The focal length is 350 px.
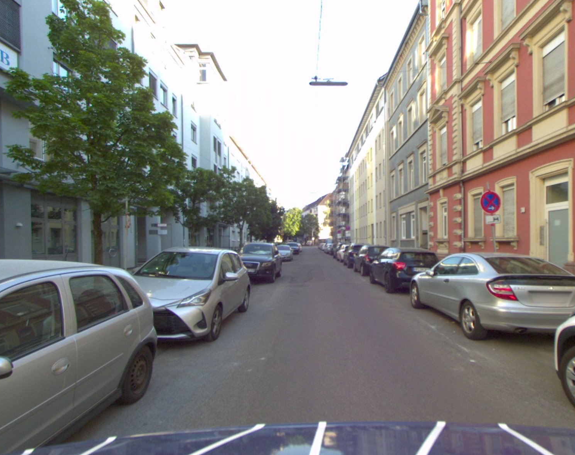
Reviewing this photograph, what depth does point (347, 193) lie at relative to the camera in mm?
65188

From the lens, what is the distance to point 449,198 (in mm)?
16000

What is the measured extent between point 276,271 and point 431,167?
1022 centimetres

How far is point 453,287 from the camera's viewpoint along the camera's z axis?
5871 millimetres

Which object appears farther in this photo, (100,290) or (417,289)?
(417,289)

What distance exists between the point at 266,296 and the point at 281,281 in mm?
4468

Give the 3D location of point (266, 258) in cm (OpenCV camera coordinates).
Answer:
(-77, 131, 1485)

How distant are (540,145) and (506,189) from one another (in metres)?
2.44

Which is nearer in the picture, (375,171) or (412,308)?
(412,308)

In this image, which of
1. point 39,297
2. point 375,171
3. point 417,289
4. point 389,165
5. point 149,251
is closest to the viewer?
point 39,297

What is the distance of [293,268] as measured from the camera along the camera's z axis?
23.0 m

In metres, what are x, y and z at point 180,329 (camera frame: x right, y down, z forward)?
(-1.52, 1.49, 5.21)

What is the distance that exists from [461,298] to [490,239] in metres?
8.60

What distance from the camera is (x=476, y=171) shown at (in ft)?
44.2

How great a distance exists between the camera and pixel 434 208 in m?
18.0

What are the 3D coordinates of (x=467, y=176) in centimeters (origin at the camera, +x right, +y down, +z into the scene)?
(757, -209, 1400)

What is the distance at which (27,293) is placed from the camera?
2.83 meters

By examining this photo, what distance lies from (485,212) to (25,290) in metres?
8.88

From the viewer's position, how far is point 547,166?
9376mm

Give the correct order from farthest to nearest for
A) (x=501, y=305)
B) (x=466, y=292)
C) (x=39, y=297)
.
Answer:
1. (x=466, y=292)
2. (x=501, y=305)
3. (x=39, y=297)

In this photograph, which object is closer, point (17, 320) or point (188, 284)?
point (17, 320)

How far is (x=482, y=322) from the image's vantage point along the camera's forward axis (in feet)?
15.8

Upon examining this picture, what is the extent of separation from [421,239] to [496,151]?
958cm
